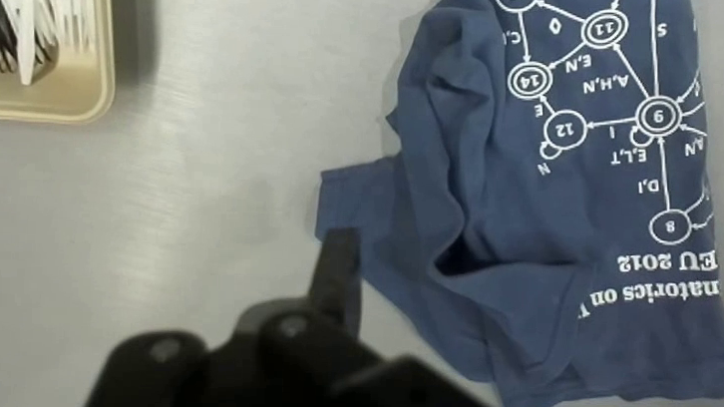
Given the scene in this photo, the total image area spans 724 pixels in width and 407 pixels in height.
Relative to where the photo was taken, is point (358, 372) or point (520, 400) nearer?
point (358, 372)

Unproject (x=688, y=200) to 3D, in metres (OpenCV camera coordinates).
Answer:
(0.215, -0.002, 0.469)

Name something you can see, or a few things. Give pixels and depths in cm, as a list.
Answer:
- shirt (510,196): 47.5 cm

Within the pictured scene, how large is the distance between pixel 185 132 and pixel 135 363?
43.3 centimetres

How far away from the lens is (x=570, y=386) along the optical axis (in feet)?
1.848

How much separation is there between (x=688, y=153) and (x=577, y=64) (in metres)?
0.093

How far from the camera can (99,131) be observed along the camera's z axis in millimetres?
531

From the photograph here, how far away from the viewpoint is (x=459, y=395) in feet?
0.306

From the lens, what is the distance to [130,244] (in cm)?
56.5

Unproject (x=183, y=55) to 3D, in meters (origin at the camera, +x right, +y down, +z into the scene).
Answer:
(-0.121, -0.102, 0.504)

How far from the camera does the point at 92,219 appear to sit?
55.9 centimetres

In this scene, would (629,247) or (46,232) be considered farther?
(46,232)

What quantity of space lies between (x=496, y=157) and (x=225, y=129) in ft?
0.628

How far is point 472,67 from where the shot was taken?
423 mm

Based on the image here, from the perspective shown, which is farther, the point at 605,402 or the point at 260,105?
the point at 605,402

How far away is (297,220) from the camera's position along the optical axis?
21.45 inches

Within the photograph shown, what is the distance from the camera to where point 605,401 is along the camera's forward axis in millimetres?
568

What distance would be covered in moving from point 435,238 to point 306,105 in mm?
132
